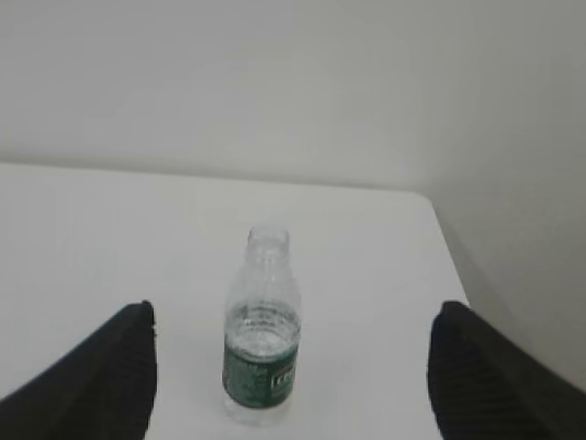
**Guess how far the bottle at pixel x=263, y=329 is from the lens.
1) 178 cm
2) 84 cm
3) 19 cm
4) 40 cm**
4) 40 cm

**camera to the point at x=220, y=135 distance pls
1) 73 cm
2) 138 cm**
1) 73 cm

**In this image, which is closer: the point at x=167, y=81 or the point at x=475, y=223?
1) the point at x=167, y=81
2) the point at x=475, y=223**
1) the point at x=167, y=81

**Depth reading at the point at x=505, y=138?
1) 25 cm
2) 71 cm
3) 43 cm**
2) 71 cm

